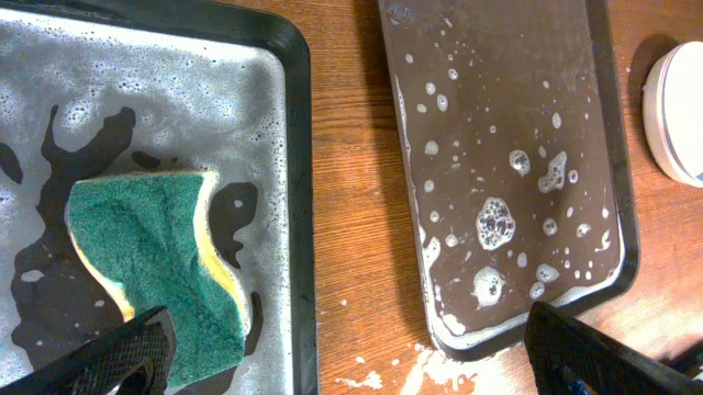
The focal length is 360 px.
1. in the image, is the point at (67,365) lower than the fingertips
yes
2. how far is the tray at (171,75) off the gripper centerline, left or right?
left by 0.112 m
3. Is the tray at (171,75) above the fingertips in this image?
yes
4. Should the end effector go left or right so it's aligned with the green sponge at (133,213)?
left
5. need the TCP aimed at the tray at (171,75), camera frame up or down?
up
